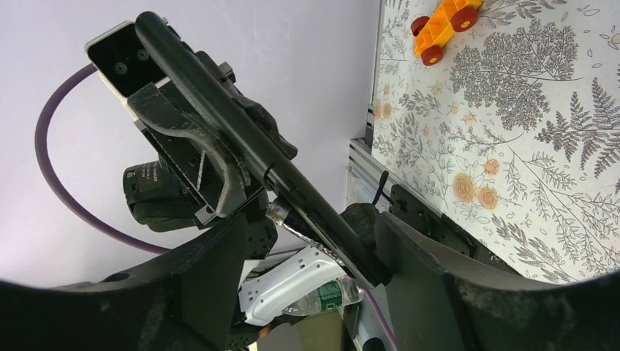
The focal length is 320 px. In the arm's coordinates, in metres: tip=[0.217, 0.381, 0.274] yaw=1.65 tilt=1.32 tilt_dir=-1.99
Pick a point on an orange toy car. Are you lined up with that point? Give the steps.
Orange toy car: at (452, 20)
Going straight down, the gripper lands: right of the image
Gap right in the image ~ -0.216 m
Gap up in the image ~ 0.102 m
Image right, in the arm's axes = (cos(yaw), sin(yaw)) = (cos(1.65), sin(1.65)) = (-0.079, 0.997)
Image up, in the arm's axes = (-sin(yaw), cos(yaw)) = (-0.997, -0.079)
Move = gap right * image right + gap up * image up = -0.216 * (-0.079, 0.997) + 0.102 * (-0.997, -0.079) = (-0.085, -0.223) m
New position = tip + move = (0.217, 0.381) + (-0.085, -0.223) = (0.132, 0.158) m
Distance to move = sqrt((-0.085)**2 + (-0.223)**2) = 0.239 m
Lined up (within 0.02 m)? 0.239 >= 0.02, so no
